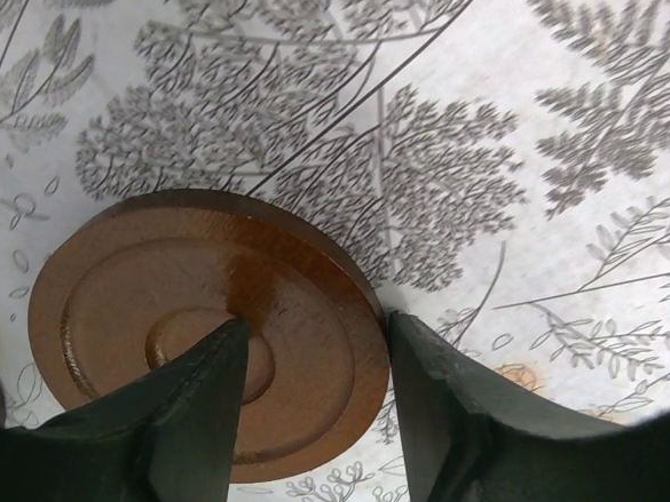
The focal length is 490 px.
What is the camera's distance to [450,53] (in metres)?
0.113

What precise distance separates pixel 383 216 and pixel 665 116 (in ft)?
0.237

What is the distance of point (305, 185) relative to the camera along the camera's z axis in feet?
0.428

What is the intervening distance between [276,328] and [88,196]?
0.208 ft

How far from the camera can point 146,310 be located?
0.141 metres

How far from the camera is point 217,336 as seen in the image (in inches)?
4.46

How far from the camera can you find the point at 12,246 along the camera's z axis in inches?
5.63

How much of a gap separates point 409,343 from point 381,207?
1.48 inches

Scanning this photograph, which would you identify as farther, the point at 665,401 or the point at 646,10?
the point at 665,401

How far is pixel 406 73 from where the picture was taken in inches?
4.57

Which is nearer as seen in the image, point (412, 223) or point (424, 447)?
point (424, 447)

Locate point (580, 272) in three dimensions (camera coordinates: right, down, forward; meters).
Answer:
(0.070, 0.006, 0.141)

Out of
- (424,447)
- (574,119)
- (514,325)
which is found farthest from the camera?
(514,325)

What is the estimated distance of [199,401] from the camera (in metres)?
0.085

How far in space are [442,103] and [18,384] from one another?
169 millimetres

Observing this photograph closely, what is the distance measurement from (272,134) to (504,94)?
57 millimetres

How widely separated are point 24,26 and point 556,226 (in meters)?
0.141

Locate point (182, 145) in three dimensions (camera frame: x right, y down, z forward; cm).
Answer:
(-3.9, -2.7, 12.6)

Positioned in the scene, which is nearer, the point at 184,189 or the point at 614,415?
the point at 184,189

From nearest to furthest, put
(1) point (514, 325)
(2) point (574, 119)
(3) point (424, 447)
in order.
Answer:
(3) point (424, 447) → (2) point (574, 119) → (1) point (514, 325)

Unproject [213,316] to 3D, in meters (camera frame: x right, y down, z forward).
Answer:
(-0.035, 0.019, 0.142)

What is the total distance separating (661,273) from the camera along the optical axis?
5.50 inches

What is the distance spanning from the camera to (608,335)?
151mm
